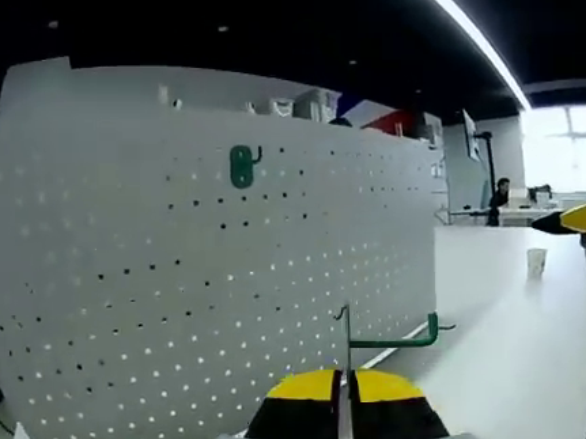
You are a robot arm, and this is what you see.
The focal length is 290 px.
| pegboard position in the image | (193, 282) |
